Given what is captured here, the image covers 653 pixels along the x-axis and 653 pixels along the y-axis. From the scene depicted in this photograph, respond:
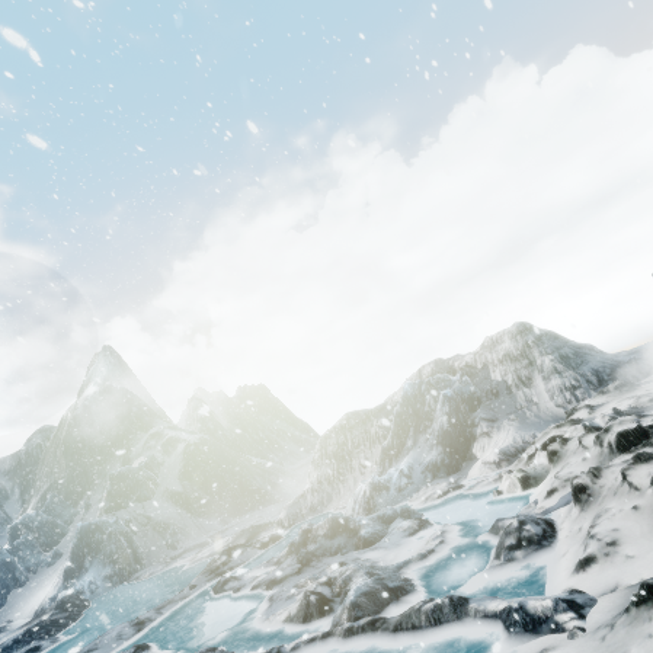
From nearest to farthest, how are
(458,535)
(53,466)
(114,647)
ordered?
1. (458,535)
2. (114,647)
3. (53,466)

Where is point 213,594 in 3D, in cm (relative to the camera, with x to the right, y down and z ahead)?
(-470, 1107, 1793)

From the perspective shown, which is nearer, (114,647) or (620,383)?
(114,647)

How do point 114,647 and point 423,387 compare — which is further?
point 423,387

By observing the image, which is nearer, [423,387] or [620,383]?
[620,383]

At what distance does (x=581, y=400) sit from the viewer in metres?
22.0

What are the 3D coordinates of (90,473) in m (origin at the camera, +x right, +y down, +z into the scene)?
(-31.92, 20.10, 58.41)

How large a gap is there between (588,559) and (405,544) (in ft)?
23.4

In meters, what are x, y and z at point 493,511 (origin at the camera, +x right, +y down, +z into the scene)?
(5.24, 6.00, 15.09)

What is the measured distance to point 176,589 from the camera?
24.1 metres

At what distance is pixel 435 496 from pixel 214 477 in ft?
119

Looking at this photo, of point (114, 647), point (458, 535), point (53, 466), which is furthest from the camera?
point (53, 466)

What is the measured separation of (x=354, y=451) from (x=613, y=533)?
23.7m

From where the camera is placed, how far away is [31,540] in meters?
47.5

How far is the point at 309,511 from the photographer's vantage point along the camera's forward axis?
2878cm

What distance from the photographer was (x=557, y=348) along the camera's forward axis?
24.7 m

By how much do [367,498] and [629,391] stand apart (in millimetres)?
11457

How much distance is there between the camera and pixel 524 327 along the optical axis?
26.6 metres

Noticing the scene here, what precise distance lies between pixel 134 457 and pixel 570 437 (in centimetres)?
5348

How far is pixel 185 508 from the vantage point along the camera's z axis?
1789 inches

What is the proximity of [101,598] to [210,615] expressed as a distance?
77.3 ft

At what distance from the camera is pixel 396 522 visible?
16.4 metres

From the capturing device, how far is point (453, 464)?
22.5 metres
